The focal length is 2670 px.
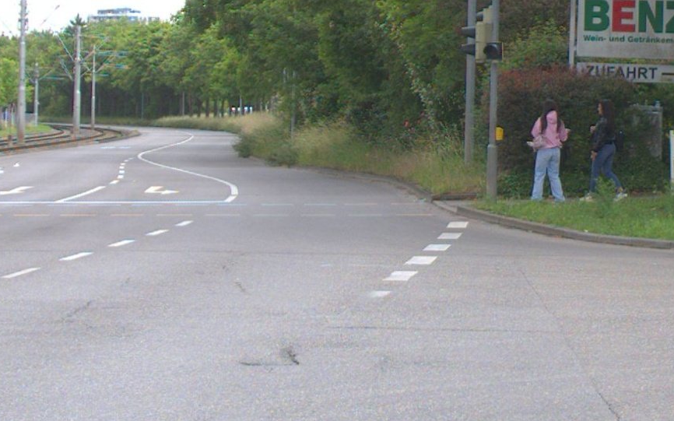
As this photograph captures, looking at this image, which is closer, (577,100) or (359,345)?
(359,345)

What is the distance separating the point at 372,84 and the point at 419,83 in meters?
9.37

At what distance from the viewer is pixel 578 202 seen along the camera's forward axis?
3907cm

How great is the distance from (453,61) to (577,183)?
12.6 m

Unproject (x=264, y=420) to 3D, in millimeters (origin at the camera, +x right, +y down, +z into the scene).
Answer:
(-353, 1013, 13004)

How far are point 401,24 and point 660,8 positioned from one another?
11.3 m

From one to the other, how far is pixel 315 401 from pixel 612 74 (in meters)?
30.9

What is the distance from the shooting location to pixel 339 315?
63.6ft

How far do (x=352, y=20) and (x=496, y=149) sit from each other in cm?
1724

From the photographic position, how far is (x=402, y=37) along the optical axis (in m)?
56.0

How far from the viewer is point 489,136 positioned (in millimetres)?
47741

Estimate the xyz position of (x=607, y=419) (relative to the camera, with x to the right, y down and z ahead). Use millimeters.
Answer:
(1348, 1034, 13317)

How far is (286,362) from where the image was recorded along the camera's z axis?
16140 millimetres

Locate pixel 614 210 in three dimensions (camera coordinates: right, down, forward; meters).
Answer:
(3.76, 0.00, 36.07)

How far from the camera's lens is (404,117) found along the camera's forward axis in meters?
67.9

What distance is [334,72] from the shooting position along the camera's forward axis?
7878cm

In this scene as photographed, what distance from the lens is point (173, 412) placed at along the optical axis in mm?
13274

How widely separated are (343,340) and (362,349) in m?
0.57

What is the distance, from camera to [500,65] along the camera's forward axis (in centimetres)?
4782
